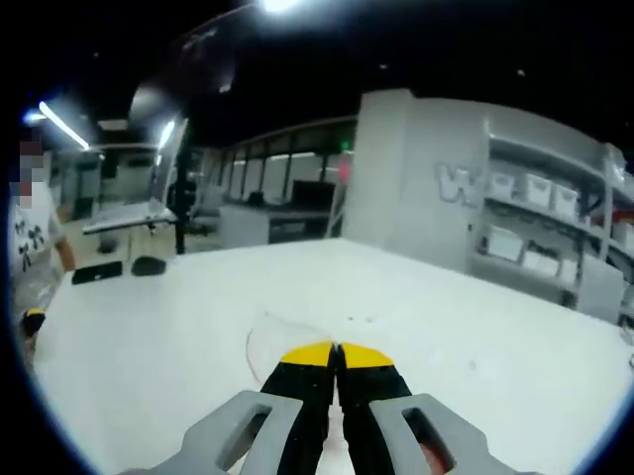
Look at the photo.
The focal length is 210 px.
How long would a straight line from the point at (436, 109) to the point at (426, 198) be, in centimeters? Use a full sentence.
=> The distance of the point at (436, 109) from the point at (426, 198) is about 126 cm.
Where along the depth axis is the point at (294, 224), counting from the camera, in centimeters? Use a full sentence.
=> The point at (294, 224) is at a depth of 233 cm.
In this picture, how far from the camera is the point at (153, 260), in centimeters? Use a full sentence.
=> The z-distance from the camera to the point at (153, 260) is 38 cm.
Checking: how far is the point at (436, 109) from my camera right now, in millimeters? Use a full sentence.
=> From the viewpoint of this photo, the point at (436, 109) is 2065 mm away.
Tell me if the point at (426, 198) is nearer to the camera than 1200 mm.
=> Nope
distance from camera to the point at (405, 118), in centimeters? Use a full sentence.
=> The depth of the point at (405, 118) is 216 cm.
